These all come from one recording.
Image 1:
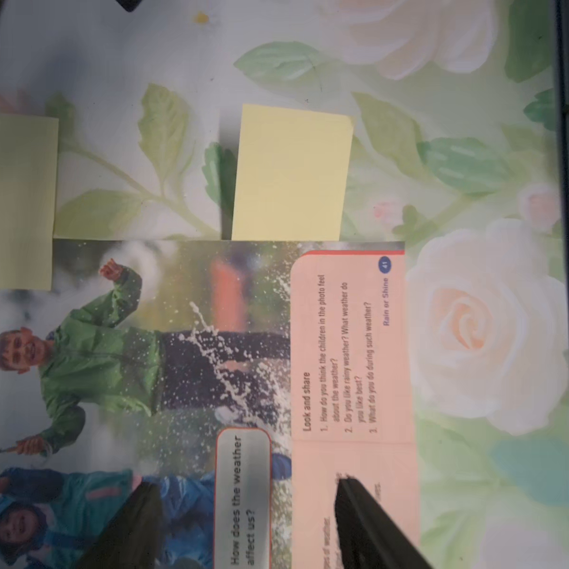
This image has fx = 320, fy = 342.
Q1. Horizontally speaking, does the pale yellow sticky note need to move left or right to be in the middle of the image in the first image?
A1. Right

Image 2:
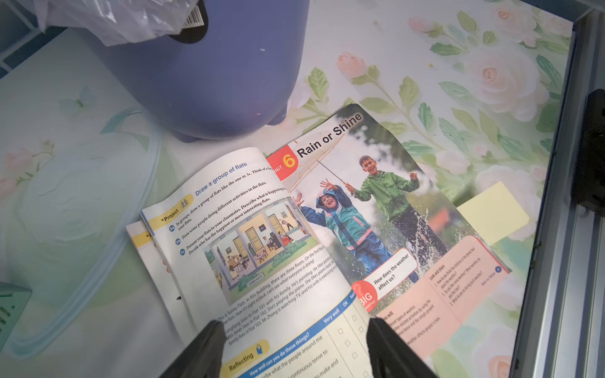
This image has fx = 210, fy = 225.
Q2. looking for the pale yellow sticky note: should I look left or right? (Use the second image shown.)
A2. Right

